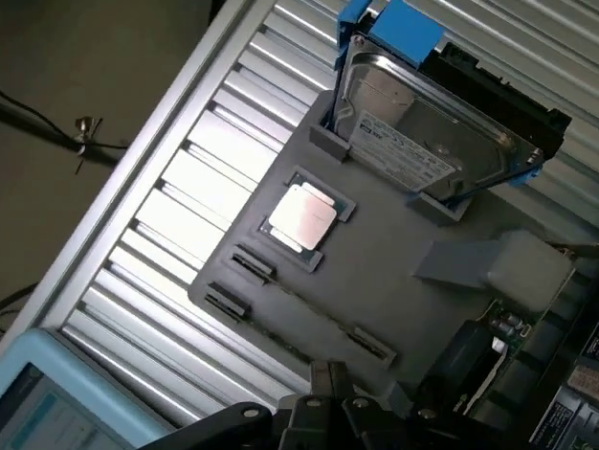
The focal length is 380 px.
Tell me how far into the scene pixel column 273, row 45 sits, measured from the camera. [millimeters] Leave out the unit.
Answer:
324
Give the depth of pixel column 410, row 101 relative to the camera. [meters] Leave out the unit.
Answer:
0.175
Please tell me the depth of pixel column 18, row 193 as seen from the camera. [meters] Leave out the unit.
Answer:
1.176
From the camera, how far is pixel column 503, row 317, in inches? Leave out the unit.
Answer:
9.4
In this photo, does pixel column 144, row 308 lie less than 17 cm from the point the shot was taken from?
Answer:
no
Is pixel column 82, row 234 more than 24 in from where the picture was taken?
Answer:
no
